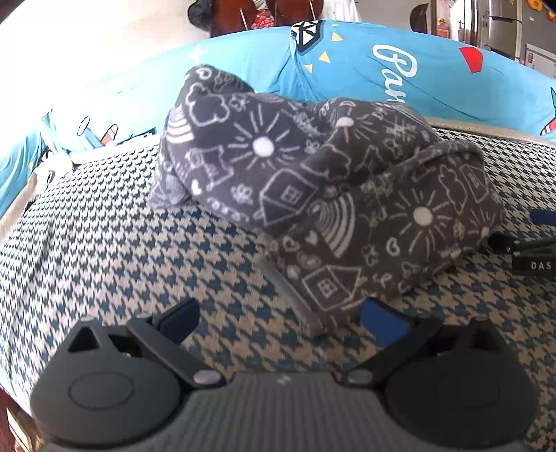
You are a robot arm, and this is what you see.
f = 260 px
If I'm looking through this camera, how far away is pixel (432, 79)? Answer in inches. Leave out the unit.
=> 14
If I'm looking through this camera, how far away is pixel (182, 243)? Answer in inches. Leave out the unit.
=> 12
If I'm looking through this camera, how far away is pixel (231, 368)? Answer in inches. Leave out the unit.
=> 8
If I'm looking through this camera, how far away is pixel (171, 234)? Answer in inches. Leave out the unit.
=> 13
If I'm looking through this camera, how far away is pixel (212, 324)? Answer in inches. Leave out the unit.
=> 9
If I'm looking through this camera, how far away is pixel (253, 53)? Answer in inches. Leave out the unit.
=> 15
